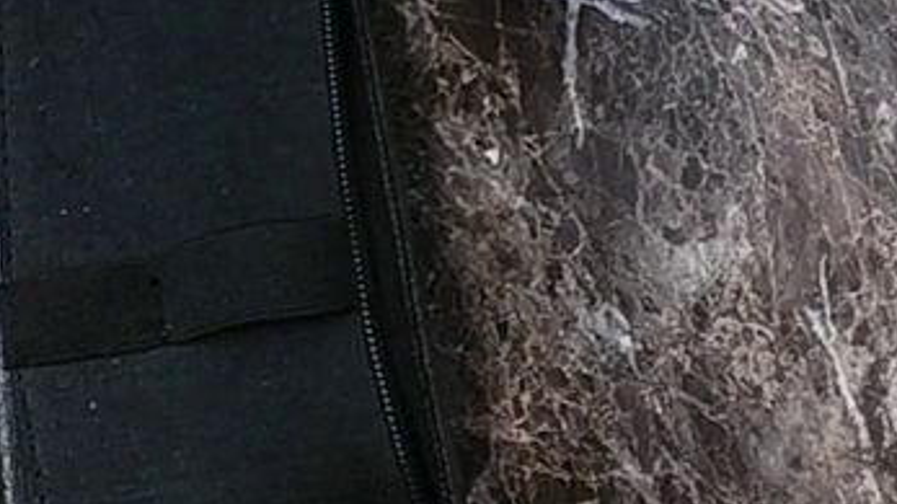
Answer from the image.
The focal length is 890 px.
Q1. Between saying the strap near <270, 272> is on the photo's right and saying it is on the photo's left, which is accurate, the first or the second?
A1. The second.

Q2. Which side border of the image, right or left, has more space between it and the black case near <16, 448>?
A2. Right.

